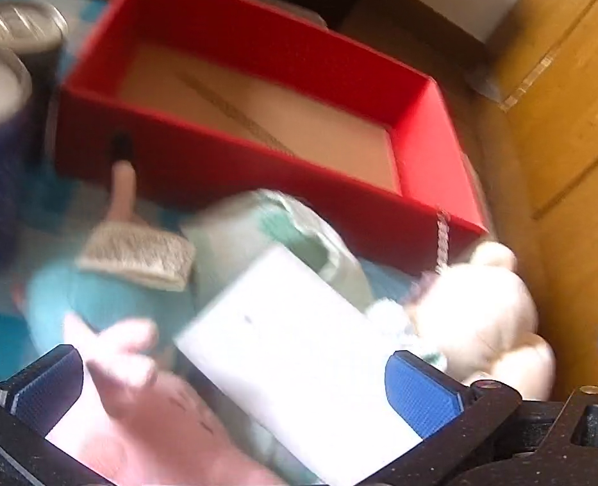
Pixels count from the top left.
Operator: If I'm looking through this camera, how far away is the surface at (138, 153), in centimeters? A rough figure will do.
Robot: 26 cm
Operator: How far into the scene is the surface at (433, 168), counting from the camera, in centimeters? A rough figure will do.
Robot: 39 cm
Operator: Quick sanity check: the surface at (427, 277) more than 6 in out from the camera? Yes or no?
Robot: yes
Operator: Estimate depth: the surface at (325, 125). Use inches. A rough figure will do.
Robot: 16 in
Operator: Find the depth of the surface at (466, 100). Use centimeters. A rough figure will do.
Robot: 129 cm
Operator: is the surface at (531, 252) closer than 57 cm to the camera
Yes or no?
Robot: no
